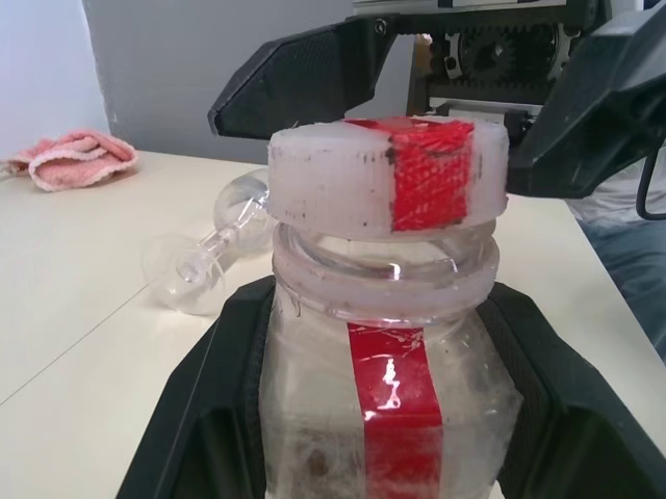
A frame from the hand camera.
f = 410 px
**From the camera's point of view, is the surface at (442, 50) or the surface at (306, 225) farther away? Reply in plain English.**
In terms of distance to the camera, between the surface at (306, 225) and the surface at (442, 50) the larger belongs to the surface at (442, 50).

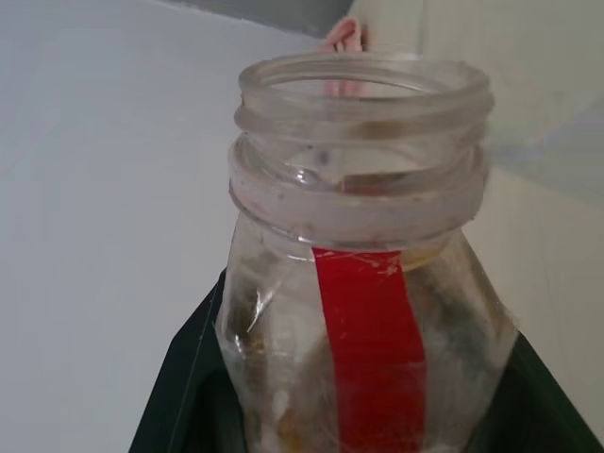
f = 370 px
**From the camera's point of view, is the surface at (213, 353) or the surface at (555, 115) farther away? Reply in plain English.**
In terms of distance to the camera, between the surface at (555, 115) and the surface at (213, 353) the larger belongs to the surface at (555, 115).

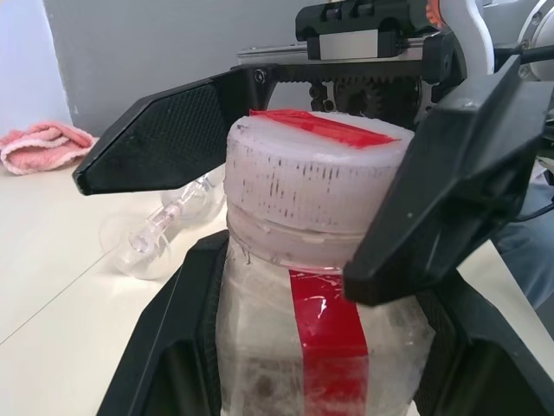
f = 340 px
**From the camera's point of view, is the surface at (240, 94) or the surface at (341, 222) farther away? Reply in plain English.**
In terms of distance to the camera, between the surface at (341, 222) and the surface at (240, 94) the larger belongs to the surface at (240, 94).

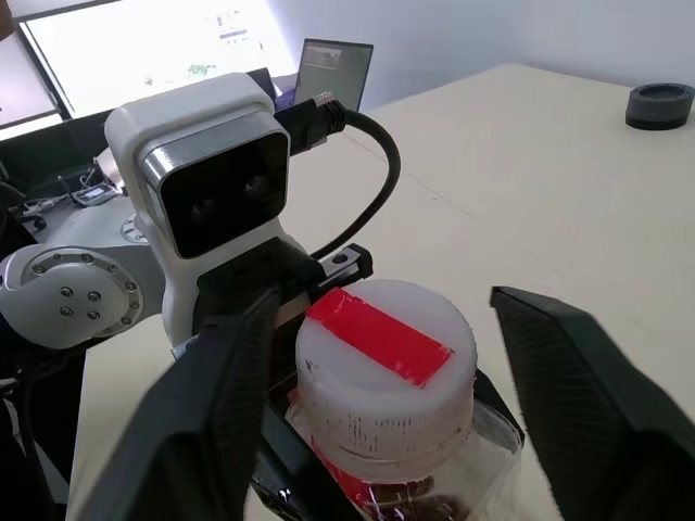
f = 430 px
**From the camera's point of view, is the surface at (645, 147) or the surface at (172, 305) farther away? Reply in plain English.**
In terms of distance to the camera, between the surface at (172, 305) and the surface at (645, 147) the larger belongs to the surface at (645, 147).

